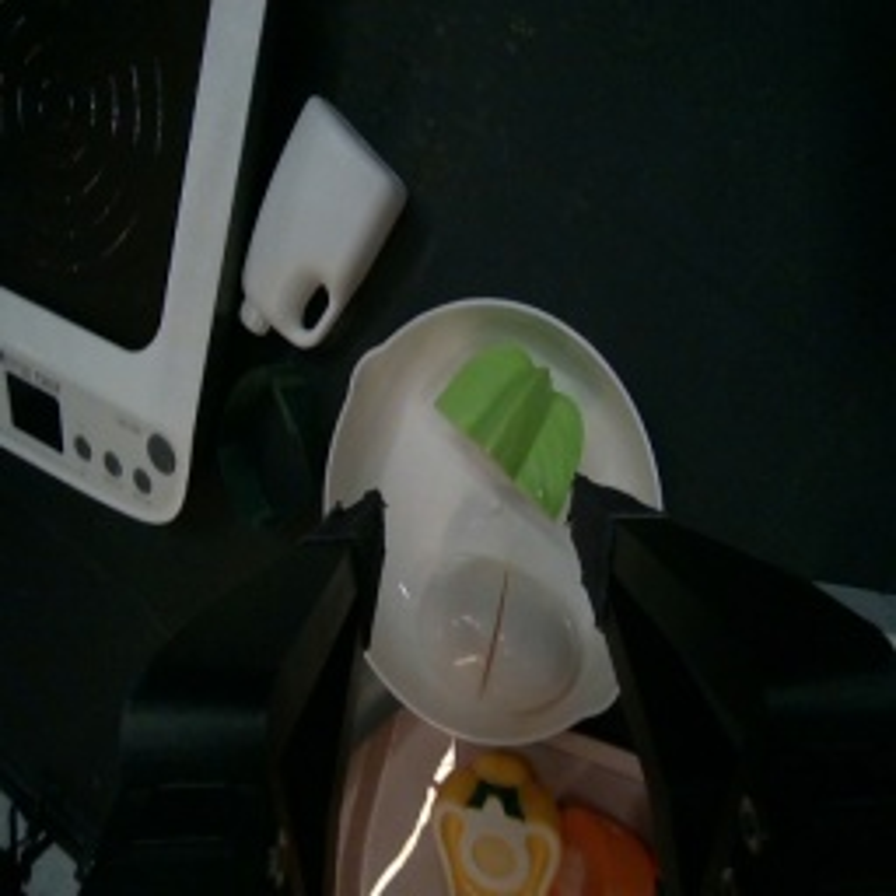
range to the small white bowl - 21 cm
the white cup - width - 4 cm
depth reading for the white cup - 20 cm
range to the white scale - 21 cm
